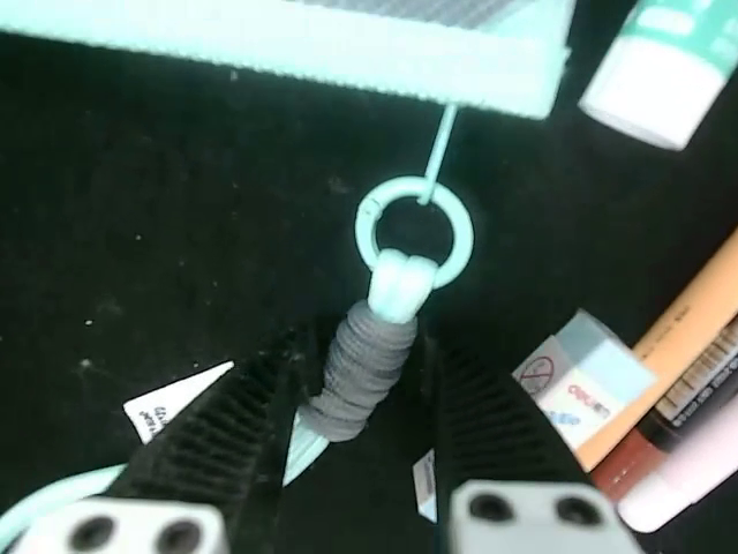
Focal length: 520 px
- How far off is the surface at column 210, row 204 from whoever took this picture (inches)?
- about 4.4 in
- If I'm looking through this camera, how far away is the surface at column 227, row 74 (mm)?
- about 101 mm
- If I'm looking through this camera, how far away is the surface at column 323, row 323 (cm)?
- about 12.2 cm
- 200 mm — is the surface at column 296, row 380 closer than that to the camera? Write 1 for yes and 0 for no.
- 1
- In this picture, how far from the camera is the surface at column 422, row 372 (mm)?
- about 113 mm
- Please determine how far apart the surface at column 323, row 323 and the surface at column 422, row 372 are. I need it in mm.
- about 26 mm
